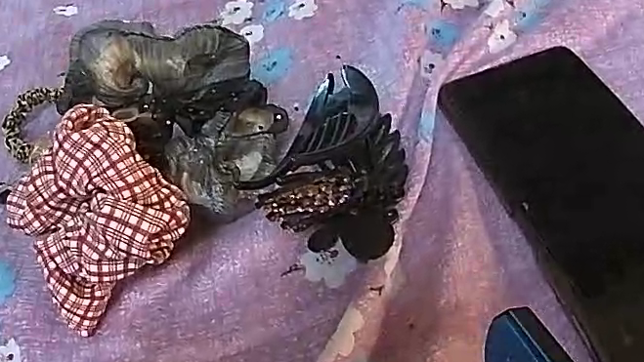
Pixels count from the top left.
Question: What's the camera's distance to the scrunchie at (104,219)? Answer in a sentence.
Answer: From the lens, the scrunchie at (104,219) is about 24.3cm away.

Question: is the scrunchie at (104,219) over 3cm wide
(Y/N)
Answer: Y.

